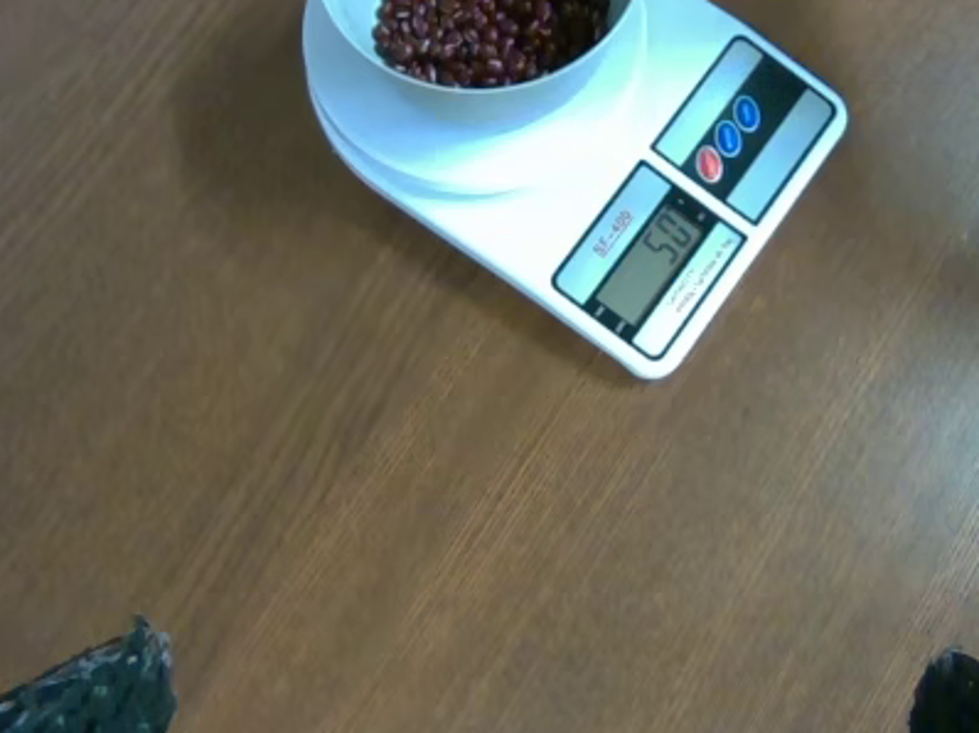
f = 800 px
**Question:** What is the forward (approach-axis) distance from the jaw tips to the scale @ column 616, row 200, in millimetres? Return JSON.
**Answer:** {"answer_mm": 264}

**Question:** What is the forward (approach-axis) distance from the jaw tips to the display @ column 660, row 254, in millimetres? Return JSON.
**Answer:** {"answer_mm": 254}

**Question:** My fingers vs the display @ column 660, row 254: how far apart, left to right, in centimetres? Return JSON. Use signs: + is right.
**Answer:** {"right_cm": 4.4}

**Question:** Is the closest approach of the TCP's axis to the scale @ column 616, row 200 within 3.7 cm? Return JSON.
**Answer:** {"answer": true}

